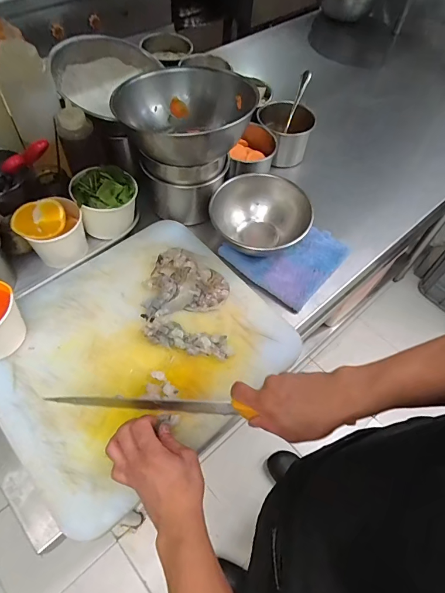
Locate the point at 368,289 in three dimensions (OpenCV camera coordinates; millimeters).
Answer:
(523, -24, 1375)

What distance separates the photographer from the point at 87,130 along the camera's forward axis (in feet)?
2.003

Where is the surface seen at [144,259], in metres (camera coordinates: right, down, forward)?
(-0.128, -0.060, 0.628)

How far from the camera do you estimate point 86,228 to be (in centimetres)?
65.0

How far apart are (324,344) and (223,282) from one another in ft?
2.938

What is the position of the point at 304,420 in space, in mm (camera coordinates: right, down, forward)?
(81, 123, 378)

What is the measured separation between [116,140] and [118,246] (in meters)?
0.200

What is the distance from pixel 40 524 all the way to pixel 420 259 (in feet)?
5.512

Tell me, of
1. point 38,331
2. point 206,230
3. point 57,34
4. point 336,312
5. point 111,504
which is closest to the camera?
point 111,504

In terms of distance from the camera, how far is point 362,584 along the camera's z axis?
24.8cm

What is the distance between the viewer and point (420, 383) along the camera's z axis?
346mm

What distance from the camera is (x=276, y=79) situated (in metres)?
1.173

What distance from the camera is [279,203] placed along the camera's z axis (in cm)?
67.9

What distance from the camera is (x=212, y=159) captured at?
1.951 ft

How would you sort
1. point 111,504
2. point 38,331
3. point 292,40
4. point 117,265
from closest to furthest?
point 111,504, point 38,331, point 117,265, point 292,40

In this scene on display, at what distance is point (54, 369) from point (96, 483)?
163 millimetres

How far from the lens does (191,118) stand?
0.658m

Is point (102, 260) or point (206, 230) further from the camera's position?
point (206, 230)

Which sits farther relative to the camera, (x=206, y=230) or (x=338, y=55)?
(x=338, y=55)

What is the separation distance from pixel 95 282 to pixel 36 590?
3.296 ft

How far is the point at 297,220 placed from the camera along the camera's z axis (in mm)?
630

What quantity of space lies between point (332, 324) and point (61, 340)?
1.013 meters

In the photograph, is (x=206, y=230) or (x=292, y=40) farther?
(x=292, y=40)
